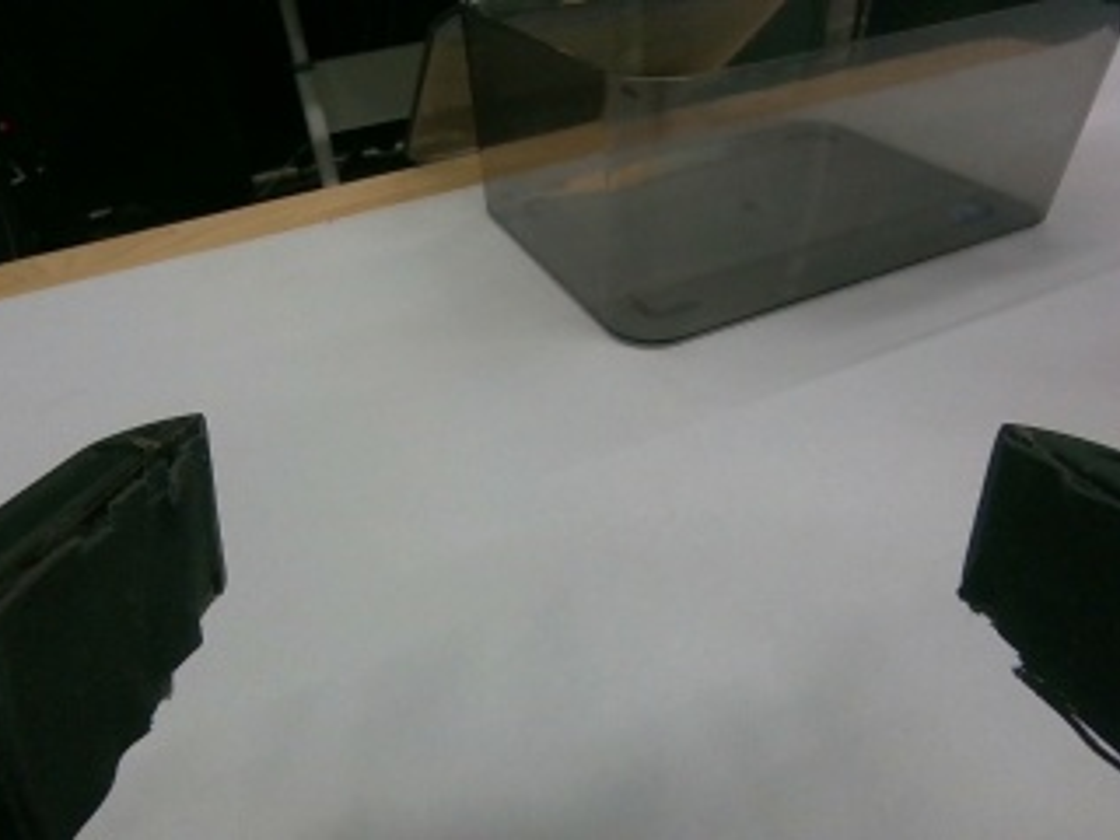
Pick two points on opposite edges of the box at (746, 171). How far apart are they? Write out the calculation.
True size: about 25.3 cm
Endpoints: (484, 171), (1062, 171)
Apparent size = 1062 - 484 = 578 px
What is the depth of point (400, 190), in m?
0.473
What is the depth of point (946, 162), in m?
0.295
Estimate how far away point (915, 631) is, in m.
0.190
